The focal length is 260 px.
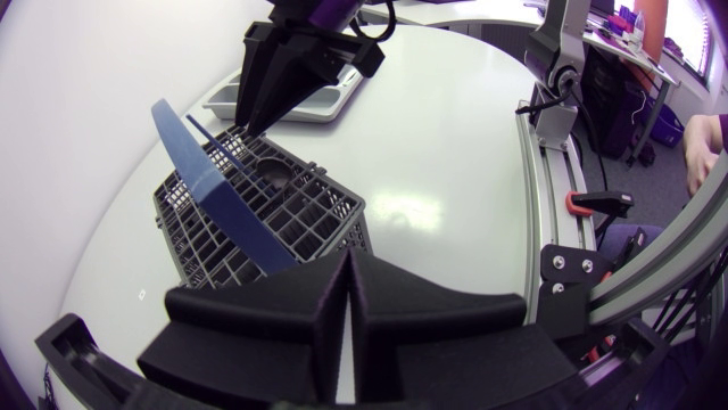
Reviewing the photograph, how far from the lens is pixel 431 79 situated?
503 mm

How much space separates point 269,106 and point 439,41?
662mm

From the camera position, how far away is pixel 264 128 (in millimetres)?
193

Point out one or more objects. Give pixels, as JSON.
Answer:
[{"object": "basket", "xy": [262, 211]}, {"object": "organizer tray", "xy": [313, 97]}]

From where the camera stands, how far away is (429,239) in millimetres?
284

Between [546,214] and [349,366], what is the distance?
262 millimetres

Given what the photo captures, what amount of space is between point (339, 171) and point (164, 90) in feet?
2.149

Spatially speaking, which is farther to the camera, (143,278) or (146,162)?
(146,162)

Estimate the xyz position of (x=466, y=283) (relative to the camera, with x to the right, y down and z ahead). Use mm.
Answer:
(121, 103, 242)

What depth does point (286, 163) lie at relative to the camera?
23.5 centimetres

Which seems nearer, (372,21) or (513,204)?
(513,204)

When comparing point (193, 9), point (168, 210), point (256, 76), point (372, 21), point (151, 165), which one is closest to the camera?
point (256, 76)

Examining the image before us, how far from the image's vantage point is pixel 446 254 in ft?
0.879

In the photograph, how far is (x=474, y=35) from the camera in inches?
63.54

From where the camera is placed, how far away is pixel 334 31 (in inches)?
7.04

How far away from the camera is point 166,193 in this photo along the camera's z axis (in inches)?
9.54

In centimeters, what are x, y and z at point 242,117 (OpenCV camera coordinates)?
(-9.9, -6.1, 21.2)

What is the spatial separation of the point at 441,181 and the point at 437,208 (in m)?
0.045
